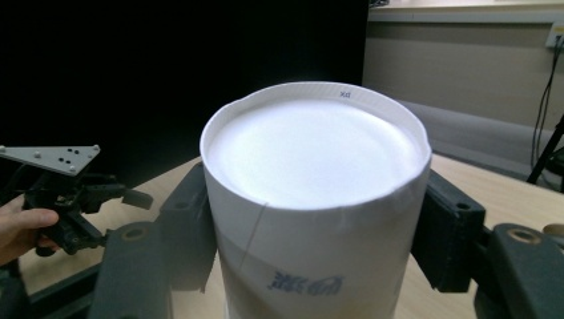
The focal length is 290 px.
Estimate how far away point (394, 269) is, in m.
0.07
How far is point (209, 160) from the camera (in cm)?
7.3
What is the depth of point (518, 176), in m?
1.41
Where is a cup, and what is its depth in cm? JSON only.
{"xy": [315, 149], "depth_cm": 7.6}
